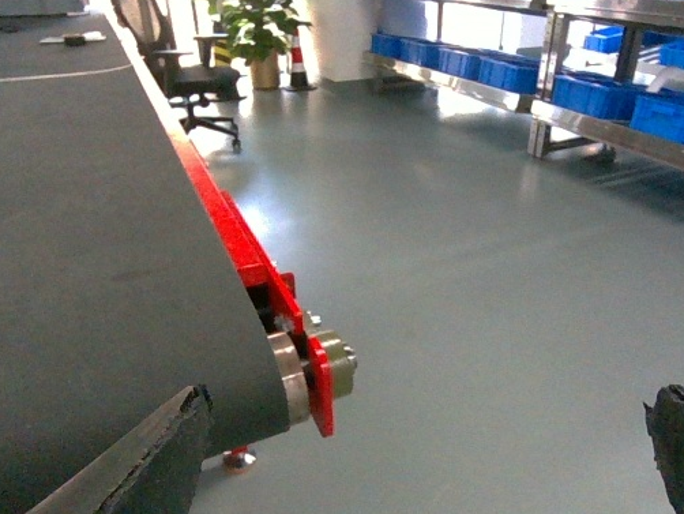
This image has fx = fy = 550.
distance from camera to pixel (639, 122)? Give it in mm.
approx. 2413 mm
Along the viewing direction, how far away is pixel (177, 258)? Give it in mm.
approx. 610 mm
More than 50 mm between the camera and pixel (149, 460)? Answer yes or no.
yes
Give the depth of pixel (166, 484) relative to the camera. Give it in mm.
approx. 84 mm
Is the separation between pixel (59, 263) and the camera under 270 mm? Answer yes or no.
no
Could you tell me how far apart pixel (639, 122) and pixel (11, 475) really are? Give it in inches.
approx. 105.3 in
